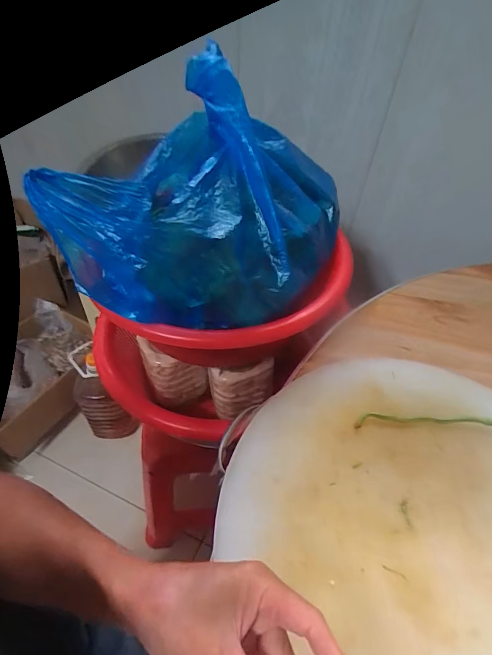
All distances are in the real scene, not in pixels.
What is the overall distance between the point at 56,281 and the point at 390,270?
1111 mm

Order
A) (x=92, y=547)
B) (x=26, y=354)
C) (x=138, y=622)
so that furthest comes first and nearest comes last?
(x=26, y=354) → (x=92, y=547) → (x=138, y=622)

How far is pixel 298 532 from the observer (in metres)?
0.338

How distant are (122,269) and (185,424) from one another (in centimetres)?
22.9

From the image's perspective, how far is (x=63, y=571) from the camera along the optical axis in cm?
30.6

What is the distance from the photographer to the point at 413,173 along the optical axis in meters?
0.840

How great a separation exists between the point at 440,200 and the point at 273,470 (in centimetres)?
83.4

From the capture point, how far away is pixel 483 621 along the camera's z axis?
0.983 ft

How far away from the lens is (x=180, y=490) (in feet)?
2.272

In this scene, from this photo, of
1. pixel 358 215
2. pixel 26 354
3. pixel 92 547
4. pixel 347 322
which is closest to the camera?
pixel 92 547

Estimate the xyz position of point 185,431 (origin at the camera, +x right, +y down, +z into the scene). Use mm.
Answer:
(-81, 139, 485)

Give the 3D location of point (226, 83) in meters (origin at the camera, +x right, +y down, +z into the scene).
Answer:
(-0.021, -0.264, 0.384)

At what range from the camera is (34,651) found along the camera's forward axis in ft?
1.131

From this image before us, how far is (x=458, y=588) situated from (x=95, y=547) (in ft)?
1.016

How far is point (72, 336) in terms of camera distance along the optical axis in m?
1.184

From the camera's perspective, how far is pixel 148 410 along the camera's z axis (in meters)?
0.501

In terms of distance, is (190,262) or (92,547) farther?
(190,262)

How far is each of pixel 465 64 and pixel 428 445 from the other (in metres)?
0.648

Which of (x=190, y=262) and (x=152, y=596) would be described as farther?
(x=190, y=262)

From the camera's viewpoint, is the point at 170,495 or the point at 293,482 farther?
the point at 170,495

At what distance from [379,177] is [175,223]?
2.334 ft

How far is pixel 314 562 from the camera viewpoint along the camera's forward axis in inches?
12.70

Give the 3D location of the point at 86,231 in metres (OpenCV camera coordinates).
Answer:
(-0.155, -0.094, 0.350)
